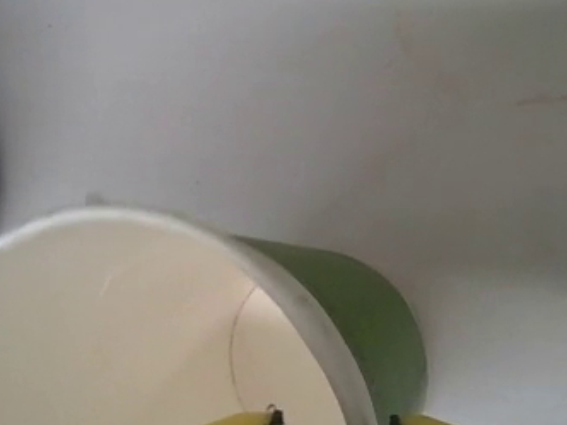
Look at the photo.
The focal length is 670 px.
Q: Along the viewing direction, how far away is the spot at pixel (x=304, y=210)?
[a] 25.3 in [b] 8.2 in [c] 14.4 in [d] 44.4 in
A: b
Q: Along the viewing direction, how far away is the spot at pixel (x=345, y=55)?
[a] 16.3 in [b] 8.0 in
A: b
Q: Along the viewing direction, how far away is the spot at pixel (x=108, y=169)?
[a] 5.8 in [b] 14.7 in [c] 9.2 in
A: c
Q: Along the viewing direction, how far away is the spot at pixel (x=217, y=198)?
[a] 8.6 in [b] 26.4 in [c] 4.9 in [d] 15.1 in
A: a
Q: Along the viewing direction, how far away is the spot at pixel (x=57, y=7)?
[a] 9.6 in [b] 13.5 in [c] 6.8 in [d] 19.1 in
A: a
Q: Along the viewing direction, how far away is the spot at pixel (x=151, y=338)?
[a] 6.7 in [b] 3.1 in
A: a
